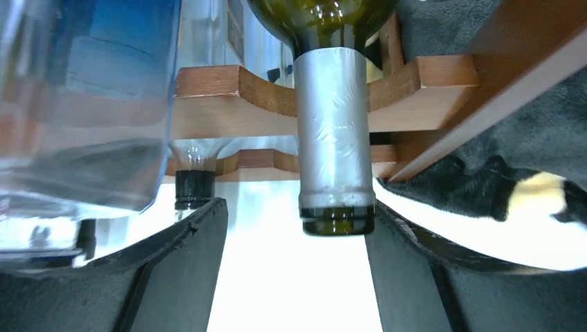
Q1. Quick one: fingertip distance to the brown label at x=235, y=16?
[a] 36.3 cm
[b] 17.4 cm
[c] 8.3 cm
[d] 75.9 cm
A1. [b]

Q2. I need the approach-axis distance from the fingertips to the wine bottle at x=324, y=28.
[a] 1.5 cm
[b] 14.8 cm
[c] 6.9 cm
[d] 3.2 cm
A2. [d]

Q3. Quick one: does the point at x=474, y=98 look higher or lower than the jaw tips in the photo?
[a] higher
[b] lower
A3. [a]

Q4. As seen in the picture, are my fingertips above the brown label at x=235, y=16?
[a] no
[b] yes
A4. [a]

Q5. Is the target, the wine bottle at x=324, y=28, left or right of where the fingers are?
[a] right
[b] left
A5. [a]

